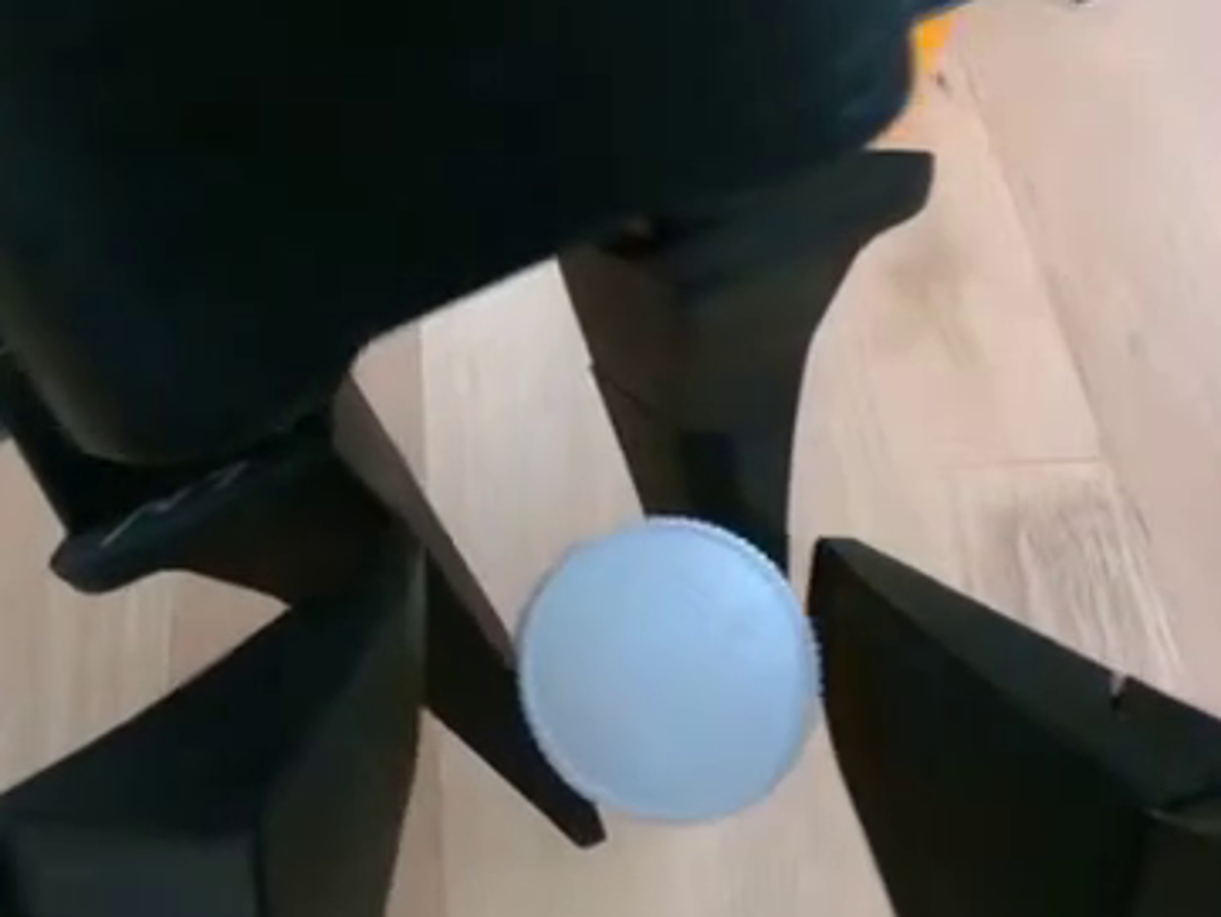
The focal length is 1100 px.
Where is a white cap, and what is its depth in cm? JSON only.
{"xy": [664, 637], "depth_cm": 9.5}
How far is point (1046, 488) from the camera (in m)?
0.22
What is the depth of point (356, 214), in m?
0.05
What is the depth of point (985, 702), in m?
0.07
